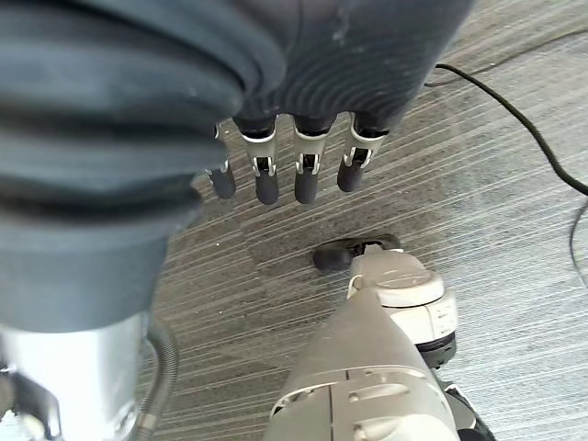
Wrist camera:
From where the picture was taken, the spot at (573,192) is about 53 cm away.
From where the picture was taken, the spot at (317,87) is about 8 cm away.
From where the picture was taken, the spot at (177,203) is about 7 cm away.
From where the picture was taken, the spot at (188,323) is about 76 cm away.
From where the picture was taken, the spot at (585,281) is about 55 cm away.
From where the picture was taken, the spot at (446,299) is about 30 cm away.
